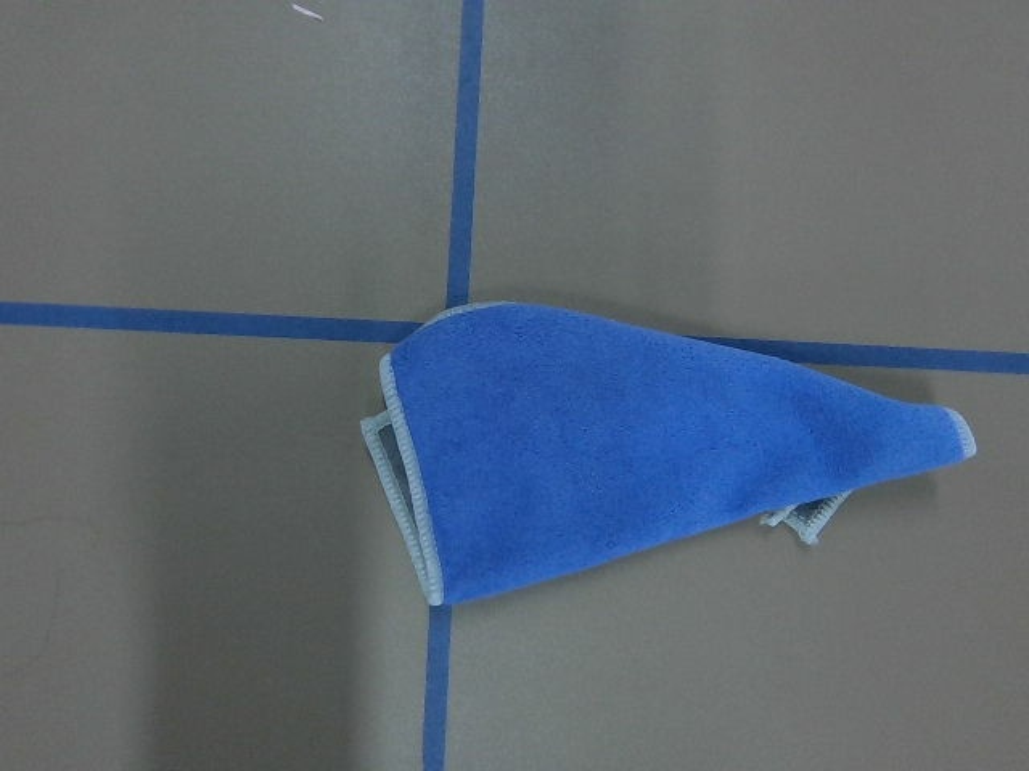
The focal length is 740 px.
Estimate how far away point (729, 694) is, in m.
0.340
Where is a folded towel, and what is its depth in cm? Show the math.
Location: (643, 466)
Opposite edges: (378, 470), (855, 386)
Span in the image = √((855 - 378)² + (470 - 386)²) = 484 px
True span ≈ 21.5 cm
Depth = focal length · true span / span in the image = 740 · 21.5 / 484 = 32.9 cm
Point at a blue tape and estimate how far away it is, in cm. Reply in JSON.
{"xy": [467, 161], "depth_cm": 34.3}
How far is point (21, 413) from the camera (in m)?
0.327
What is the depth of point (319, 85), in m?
0.340
